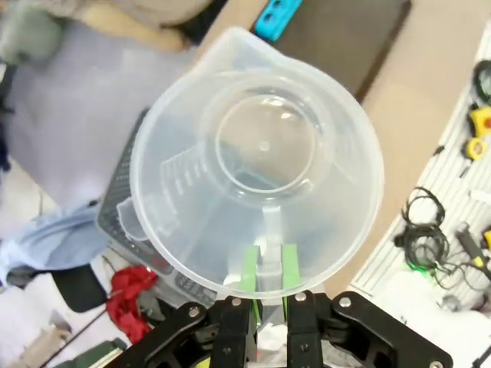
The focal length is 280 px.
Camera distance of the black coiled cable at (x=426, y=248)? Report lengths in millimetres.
701
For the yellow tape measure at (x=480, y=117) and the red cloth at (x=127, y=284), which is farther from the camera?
red cloth
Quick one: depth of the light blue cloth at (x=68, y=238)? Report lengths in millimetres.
1291
